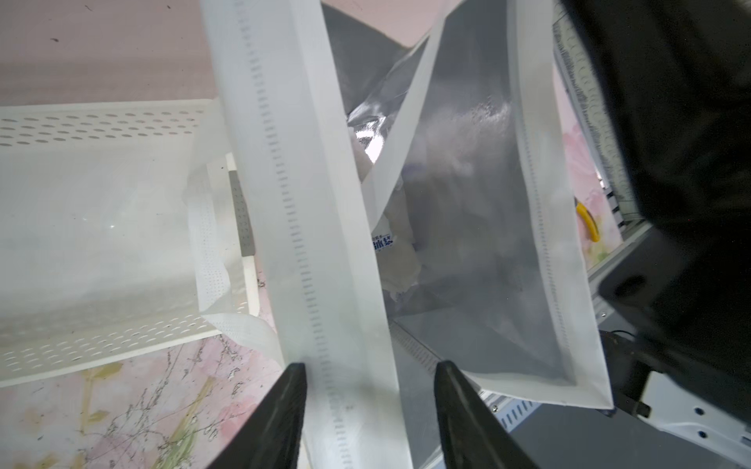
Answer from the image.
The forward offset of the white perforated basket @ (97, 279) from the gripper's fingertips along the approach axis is 0.183m.
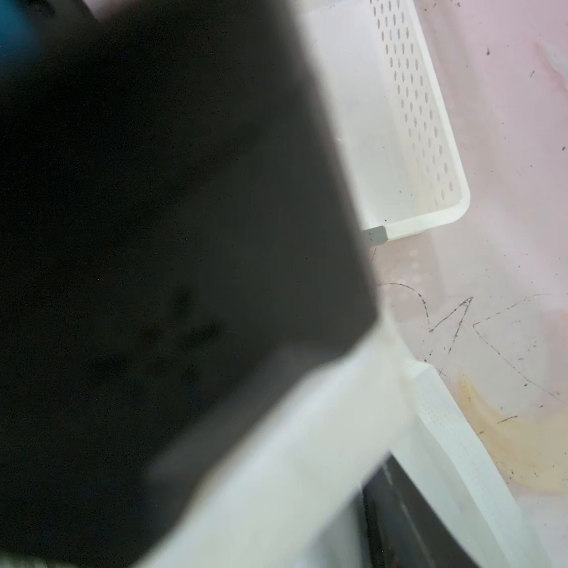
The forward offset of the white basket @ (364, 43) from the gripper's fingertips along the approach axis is 0.357m.
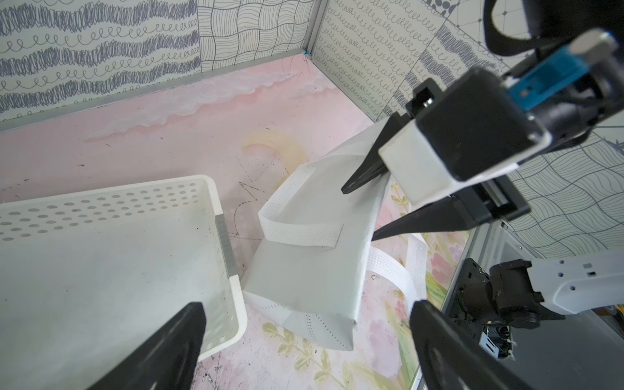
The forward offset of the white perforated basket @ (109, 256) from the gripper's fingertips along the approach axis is 0.172m.
